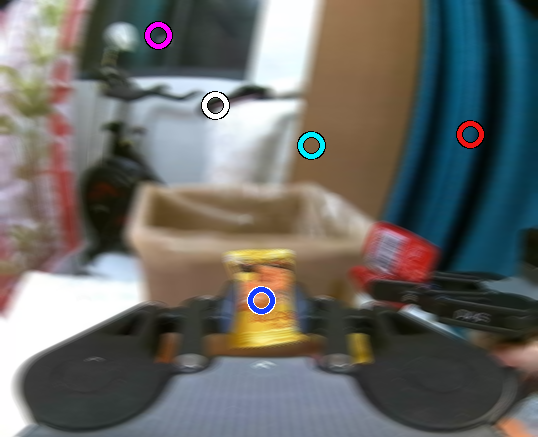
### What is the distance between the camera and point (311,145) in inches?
25.0 in

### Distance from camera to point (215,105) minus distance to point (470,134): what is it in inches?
19.2 in

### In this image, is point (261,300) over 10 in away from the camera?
no

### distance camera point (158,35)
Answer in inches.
44.1 in

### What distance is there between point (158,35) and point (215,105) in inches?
33.6 in

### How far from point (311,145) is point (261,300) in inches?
22.8 in

